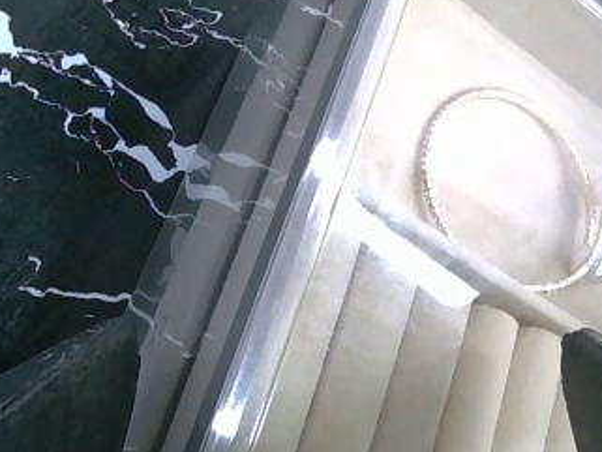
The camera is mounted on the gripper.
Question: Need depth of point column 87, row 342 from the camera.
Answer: Around 5.1 inches.

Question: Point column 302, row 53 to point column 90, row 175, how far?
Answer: Straight line: 3.5 inches.

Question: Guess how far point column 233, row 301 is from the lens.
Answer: Maybe 5.3 inches.

